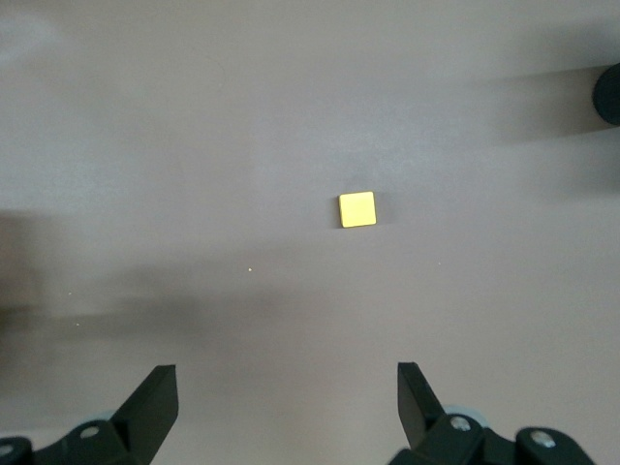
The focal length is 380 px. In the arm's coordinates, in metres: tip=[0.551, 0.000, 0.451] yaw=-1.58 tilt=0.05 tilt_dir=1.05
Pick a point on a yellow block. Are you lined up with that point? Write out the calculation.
Yellow block: at (356, 205)
Spot straight below the gripper: (315, 245)
Error right in the image ≈ 0.062 m
Error up in the image ≈ 0.065 m
Image right, in the arm's axes = (cos(yaw), sin(yaw)) = (cos(-1.58), sin(-1.58)) = (-0.009, -1.000)
Image up, in the arm's axes = (-sin(yaw), cos(yaw)) = (1.000, -0.009)
Move = error right × image right + error up × image up = 0.062 × (-0.009, -1.000) + 0.065 × (1.000, -0.009) = (0.064, -0.063) m
Target = tip + move = (0.551, 0.000) + (0.064, -0.063) = (0.615, -0.063) m
Length of the move = √(0.064² + (-0.063)²) = 0.090 m
Lined up (within 0.02 m)? 0.090 ≥ 0.02, so no
